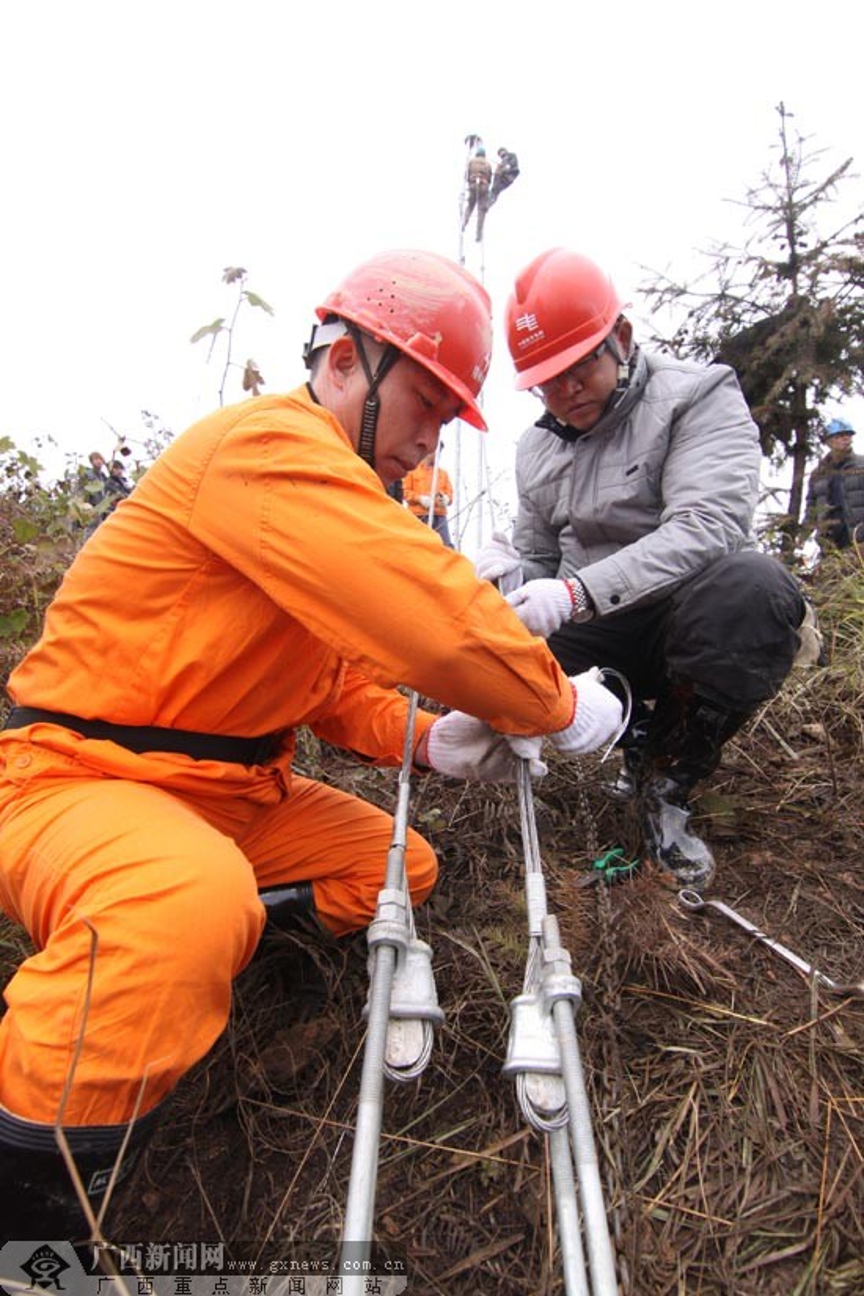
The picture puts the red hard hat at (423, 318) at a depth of 4.2 ft.
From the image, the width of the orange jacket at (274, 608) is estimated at 2.1 ft.
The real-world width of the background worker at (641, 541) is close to 1.8 ft.
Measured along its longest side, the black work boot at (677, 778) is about 1.2 ft.
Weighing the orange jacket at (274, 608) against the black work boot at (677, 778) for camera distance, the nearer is the orange jacket.
